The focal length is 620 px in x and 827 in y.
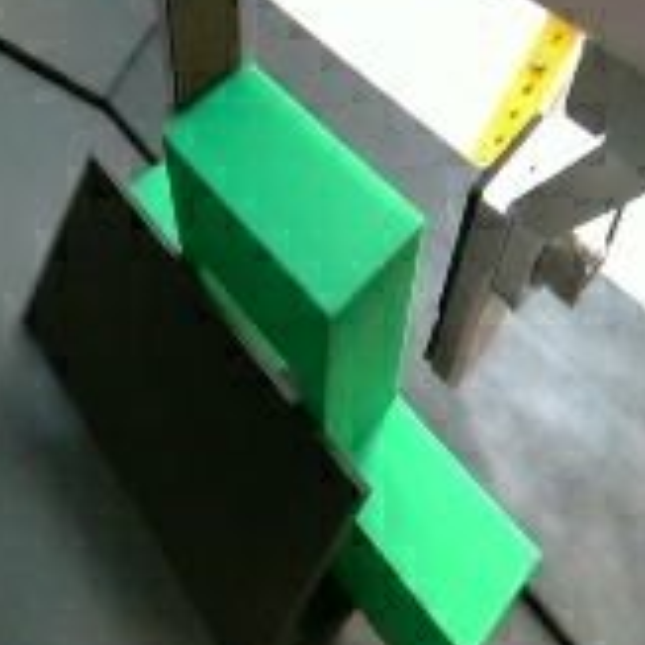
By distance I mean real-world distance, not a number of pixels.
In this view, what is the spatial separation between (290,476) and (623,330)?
0.354 meters

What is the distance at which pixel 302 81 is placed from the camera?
0.544m

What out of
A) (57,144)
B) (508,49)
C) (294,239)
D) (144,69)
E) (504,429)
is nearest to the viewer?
(294,239)

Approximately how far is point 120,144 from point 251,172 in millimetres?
369

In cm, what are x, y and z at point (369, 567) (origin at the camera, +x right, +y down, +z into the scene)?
(1.3, 5.0, 16.9)

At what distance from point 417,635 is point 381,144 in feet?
1.276

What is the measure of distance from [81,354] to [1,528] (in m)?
0.061

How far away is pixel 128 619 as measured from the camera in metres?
0.141

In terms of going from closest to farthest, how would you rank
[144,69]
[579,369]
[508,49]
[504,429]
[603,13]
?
[603,13], [504,429], [579,369], [144,69], [508,49]

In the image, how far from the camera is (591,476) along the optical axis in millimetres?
379

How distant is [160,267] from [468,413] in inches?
10.43

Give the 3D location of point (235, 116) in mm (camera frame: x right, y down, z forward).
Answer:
(-22, -39, 155)

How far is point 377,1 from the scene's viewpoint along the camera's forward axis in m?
0.696

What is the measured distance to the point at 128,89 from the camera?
0.531 metres

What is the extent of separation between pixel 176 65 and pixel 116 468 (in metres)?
0.088

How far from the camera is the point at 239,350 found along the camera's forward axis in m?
0.161

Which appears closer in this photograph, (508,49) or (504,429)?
(504,429)

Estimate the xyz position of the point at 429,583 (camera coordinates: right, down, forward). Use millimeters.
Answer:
(27, 50, 160)

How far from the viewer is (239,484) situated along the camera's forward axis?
158 mm

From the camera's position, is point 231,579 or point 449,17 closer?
point 231,579

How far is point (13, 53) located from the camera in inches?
17.26

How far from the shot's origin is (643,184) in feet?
0.299

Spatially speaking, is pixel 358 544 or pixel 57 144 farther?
pixel 57 144
